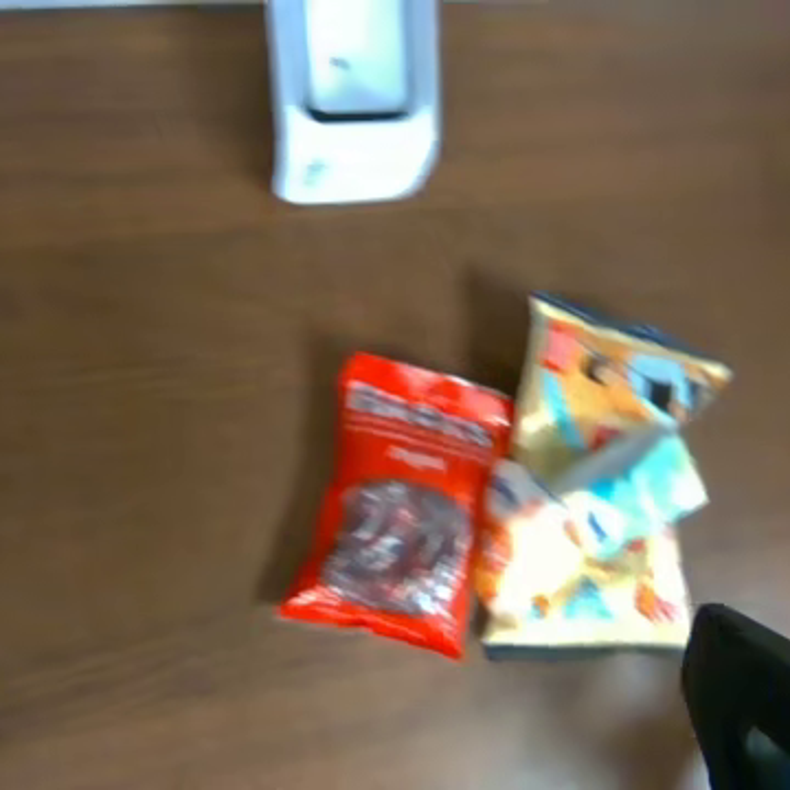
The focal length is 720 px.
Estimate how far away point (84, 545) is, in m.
0.408
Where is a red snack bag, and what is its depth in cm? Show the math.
Position in the image: (422, 424)
Endpoints: (371, 628), (431, 372)
Size in the image = √((431 − 371)² + (628 − 372)²) = 263 px
Physical size ≈ 15.3 cm
Depth = focal length × physical size / size in the image = 720 × 15.3 / 263 = 41.9 cm
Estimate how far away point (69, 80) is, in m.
0.437
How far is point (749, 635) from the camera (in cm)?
8.3
